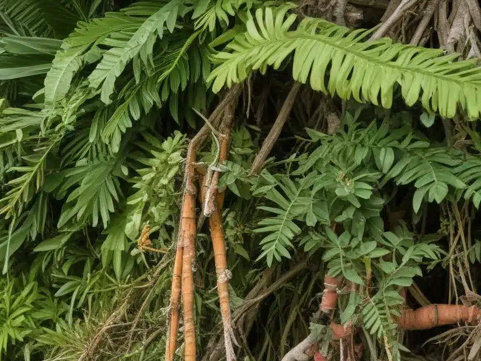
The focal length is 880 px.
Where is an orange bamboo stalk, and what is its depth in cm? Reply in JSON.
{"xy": [218, 224], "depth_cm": 256.5}
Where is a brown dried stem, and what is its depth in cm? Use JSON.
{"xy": [275, 130], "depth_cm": 266.6}
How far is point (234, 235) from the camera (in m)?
2.642
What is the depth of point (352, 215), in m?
2.383
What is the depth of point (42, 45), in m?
2.967
